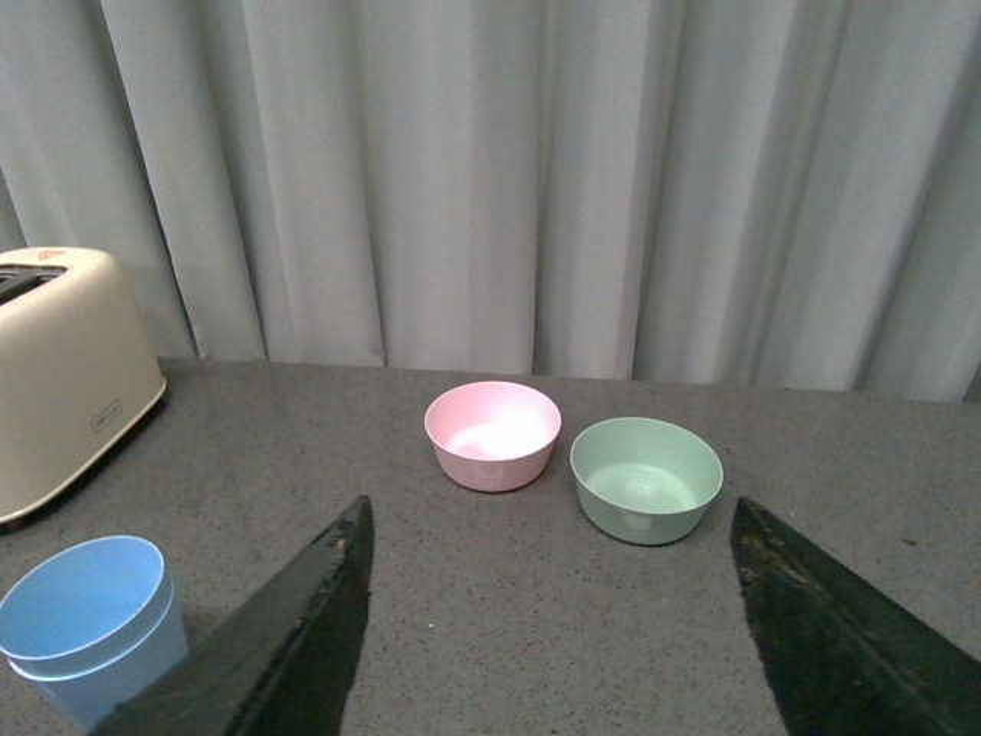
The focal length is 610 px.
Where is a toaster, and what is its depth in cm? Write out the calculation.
Location: (80, 371)
Edge pixels: (82, 249), (82, 469)
Size in pixels = 469 − 249 = 220 px
Actual size ≈ 20.2 cm
Depth = focal length × actual size ÷ size in pixels = 610 × 20.2 ÷ 220 = 56.0 cm
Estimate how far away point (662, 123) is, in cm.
57.1
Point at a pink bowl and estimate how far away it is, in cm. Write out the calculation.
Location: (492, 430)
Edge pixels: (429, 437), (555, 437)
Size in pixels = 555 − 429 = 126 px
Actual size ≈ 11.2 cm
Depth = focal length × actual size ÷ size in pixels = 610 × 11.2 ÷ 126 = 54.2 cm
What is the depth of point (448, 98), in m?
0.543
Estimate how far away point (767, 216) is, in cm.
60.1
